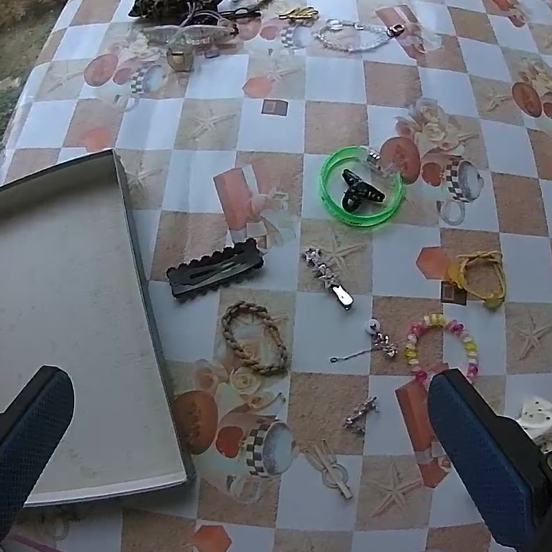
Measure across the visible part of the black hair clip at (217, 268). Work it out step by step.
Physical span ≈ 8.2 cm
Opposite edges: (170, 287), (261, 251)
Span in the image = √((261 − 170)² + (287 − 251)²) = 98 px
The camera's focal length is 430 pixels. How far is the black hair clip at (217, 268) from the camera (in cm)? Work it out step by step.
Depth = focal length × physical span / span in the image = 430 × 8.2 / 98 = 36.0 cm
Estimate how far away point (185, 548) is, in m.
0.28
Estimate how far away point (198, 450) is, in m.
0.31
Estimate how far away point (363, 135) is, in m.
0.39
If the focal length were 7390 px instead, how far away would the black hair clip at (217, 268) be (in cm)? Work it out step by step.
Depth = focal length × physical span / span in the image = 7390 × 8.2 / 98 = 618.3 cm
